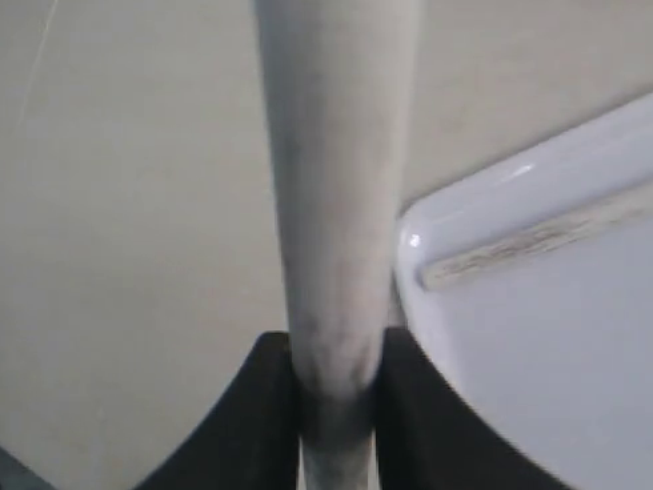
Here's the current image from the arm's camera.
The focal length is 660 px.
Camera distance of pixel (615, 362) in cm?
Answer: 29.6 centimetres.
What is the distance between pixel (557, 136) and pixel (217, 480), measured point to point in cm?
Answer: 29.1 centimetres.
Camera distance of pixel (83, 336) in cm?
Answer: 54.4 centimetres.
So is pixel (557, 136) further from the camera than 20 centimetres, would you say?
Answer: Yes.
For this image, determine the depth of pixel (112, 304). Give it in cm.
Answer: 52.7 centimetres.
